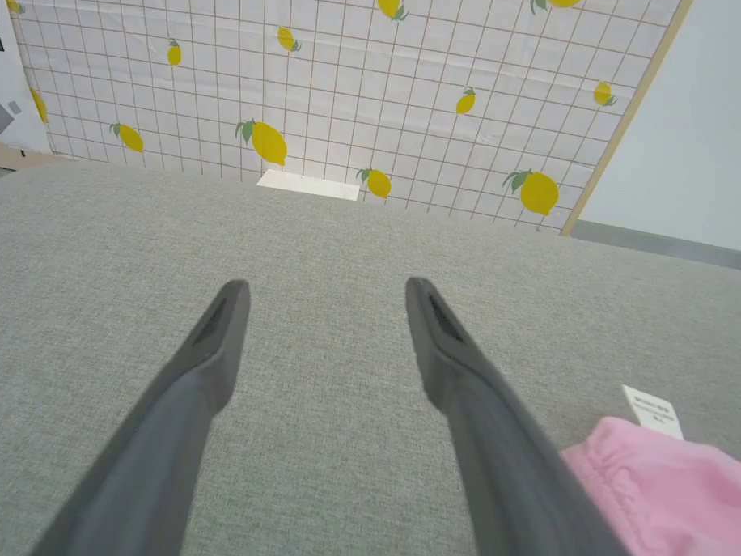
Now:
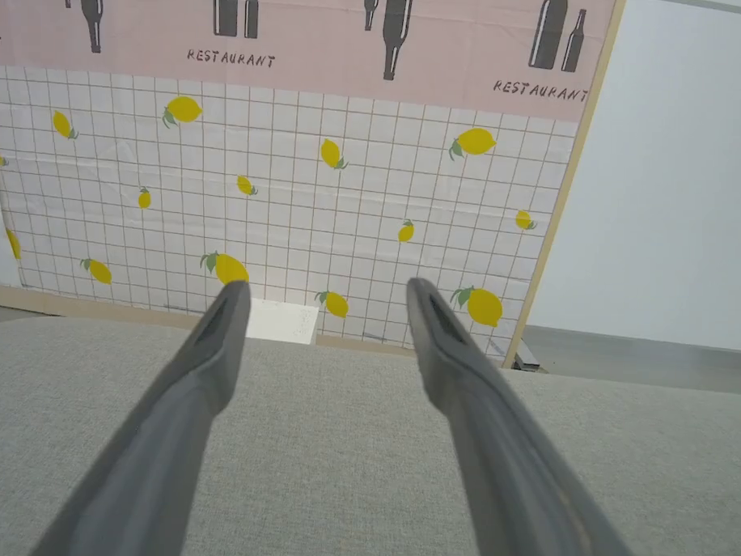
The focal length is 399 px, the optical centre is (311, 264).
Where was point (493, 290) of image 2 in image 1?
[553, 174]
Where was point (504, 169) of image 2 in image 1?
[592, 29]
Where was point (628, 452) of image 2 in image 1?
[717, 322]
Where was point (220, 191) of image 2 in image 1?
[258, 45]
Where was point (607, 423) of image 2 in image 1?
[693, 295]
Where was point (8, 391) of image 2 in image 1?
[58, 223]
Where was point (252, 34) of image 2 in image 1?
out of view
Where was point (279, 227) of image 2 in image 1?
[323, 92]
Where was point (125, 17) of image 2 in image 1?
out of view
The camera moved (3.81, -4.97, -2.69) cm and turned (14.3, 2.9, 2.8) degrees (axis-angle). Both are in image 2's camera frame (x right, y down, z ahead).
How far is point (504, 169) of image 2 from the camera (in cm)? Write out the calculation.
Match in image 1: (592, 29)
Lens distortion: too large to triangulate
Estimated depth ≈ 71.6 cm
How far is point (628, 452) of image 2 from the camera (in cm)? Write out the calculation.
Match in image 1: (717, 322)
Lens distortion: too large to triangulate
Estimated depth ≈ 30.4 cm
